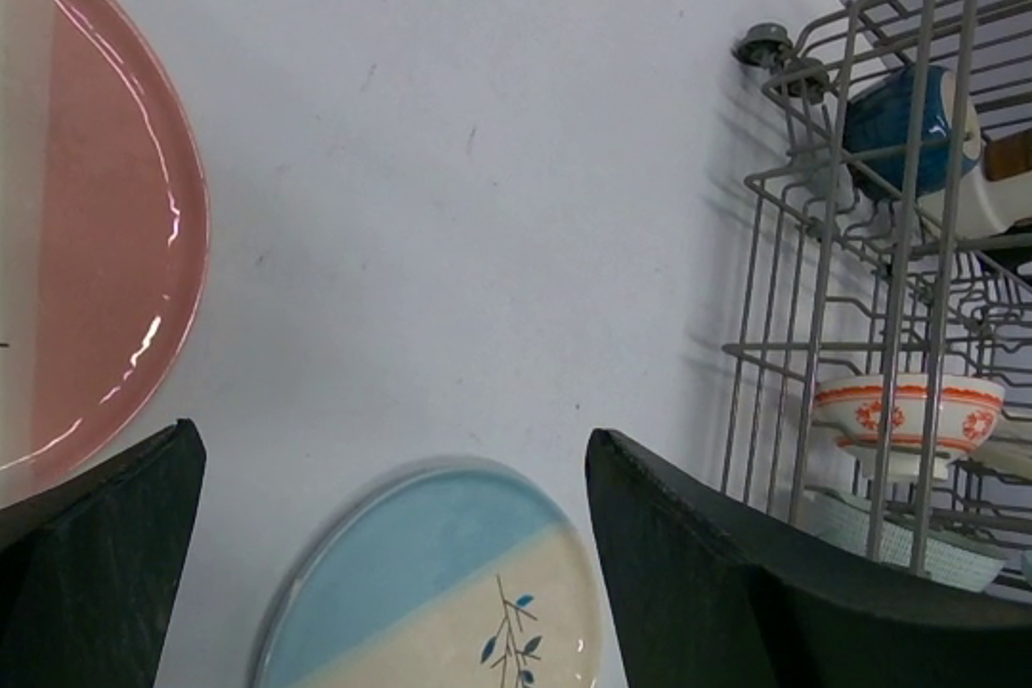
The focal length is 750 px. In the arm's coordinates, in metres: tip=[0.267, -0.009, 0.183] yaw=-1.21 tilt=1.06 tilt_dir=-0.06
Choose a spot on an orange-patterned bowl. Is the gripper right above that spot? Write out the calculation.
Orange-patterned bowl: at (847, 404)
Going straight down, the gripper lands at: (146, 410)
Error right in the image ≈ 0.430 m
Error up in the image ≈ 0.003 m
Image right, in the arm's axes = (cos(yaw), sin(yaw)) = (cos(-1.21), sin(-1.21)) = (0.353, -0.936)
Image up, in the arm's axes = (-sin(yaw), cos(yaw)) = (0.936, 0.353)
Move = error right * image right + error up * image up = 0.430 * (0.353, -0.936) + 0.003 * (0.936, 0.353) = (0.155, -0.401) m
Target = tip + move = (0.267, -0.009) + (0.155, -0.401) = (0.422, -0.410) m
Distance to move = sqrt(0.155^2 + (-0.401)^2) = 0.430 m
Lined up (within 0.02 m)? 0.430 >= 0.02, so no
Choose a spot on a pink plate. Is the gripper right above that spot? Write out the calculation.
Pink plate: at (10, 195)
Going straight down, the gripper lands at: (146, 410)
Error right in the image ≈ -0.049 m
Error up in the image ≈ 0.074 m
Image right, in the arm's axes = (cos(yaw), sin(yaw)) = (cos(-1.21), sin(-1.21)) = (0.353, -0.936)
Image up, in the arm's axes = (-sin(yaw), cos(yaw)) = (0.936, 0.353)
Move = error right * image right + error up * image up = -0.049 * (0.353, -0.936) + 0.074 * (0.936, 0.353) = (0.052, 0.072) m
Target = tip + move = (0.267, -0.009) + (0.052, 0.072) = (0.319, 0.063) m
Distance to move = sqrt(0.052^2 + 0.072^2) = 0.089 m
Lined up (within 0.02 m)? 0.089 >= 0.02, so no
